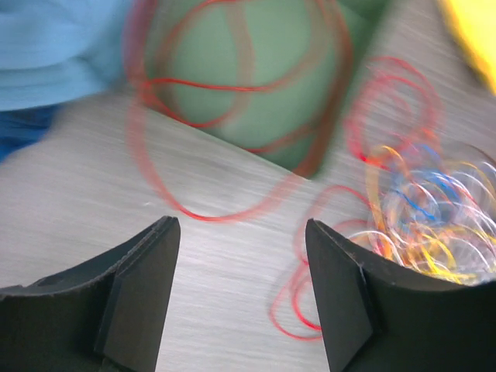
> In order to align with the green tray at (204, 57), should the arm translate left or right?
left
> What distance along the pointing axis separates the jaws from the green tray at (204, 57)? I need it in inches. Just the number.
8.4
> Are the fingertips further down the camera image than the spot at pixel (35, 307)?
no
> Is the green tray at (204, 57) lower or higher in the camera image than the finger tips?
higher
